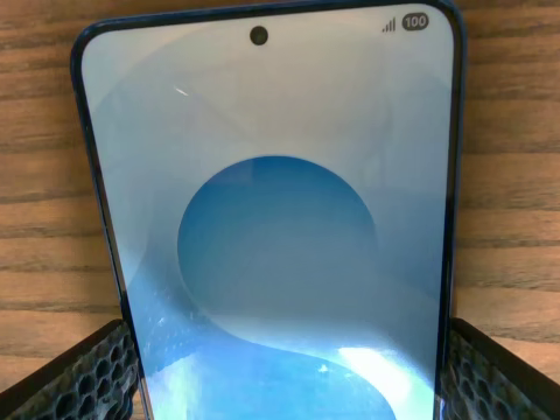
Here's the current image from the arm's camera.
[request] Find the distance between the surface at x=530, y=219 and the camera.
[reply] 87mm
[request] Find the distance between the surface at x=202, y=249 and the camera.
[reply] 83mm
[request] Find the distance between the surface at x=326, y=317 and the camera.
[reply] 86mm
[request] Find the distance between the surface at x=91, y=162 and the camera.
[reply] 80mm
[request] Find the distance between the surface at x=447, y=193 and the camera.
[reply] 76mm
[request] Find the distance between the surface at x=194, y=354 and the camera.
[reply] 91mm
